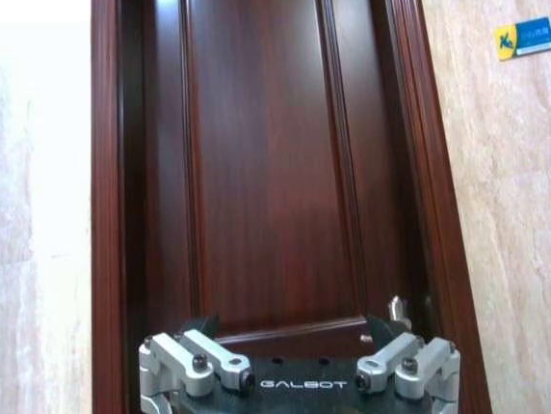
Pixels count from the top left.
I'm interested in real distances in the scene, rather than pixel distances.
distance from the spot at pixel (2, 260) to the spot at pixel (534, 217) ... 126.6 centimetres.
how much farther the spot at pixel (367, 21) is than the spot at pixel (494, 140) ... 18.0 centimetres.
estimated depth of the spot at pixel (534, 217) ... 64.6 centimetres.
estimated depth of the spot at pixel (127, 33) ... 88.0 centimetres.
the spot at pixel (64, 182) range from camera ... 81.8 centimetres.
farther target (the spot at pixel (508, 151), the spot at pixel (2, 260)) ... The spot at pixel (2, 260).
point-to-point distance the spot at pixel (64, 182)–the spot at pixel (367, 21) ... 87.8 centimetres.
